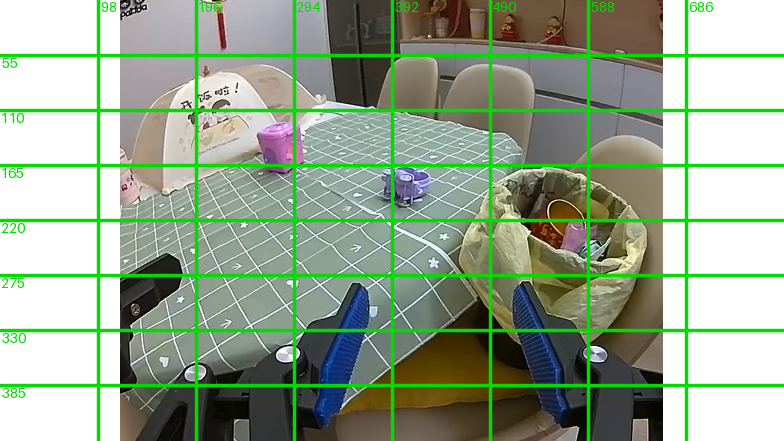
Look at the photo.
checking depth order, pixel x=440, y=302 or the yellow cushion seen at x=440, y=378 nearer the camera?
Pixel x=440, y=302 sits closer.
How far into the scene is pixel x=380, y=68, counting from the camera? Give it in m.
1.965 m, roughly.
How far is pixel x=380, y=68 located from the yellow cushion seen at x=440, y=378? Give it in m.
Approximately 1.920 m.
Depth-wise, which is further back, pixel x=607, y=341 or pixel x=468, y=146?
Pixel x=468, y=146 sits farther back.
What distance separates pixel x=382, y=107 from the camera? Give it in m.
Looks like 1.665 m.
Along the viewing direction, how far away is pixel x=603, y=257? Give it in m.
Maybe 0.375 m.
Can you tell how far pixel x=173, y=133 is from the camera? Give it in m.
It's 0.709 m away.
